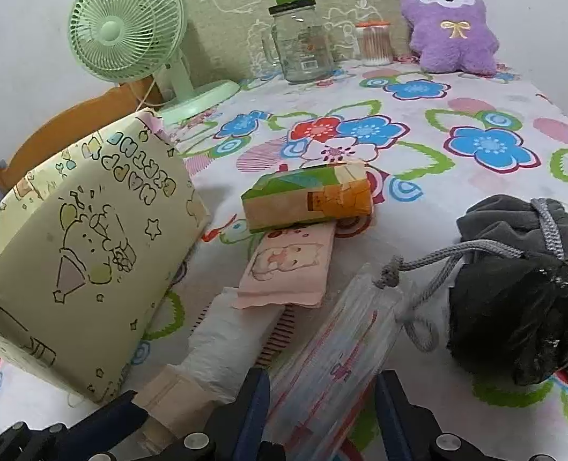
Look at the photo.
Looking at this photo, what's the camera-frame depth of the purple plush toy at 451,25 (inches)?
around 14.7 inches
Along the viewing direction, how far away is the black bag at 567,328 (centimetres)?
around 7.5 centimetres
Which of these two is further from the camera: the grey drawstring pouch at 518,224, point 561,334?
the grey drawstring pouch at 518,224
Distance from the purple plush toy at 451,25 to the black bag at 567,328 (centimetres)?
around 47.7 centimetres
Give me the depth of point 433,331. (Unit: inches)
around 5.0 inches
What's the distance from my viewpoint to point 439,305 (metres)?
around 0.137 metres
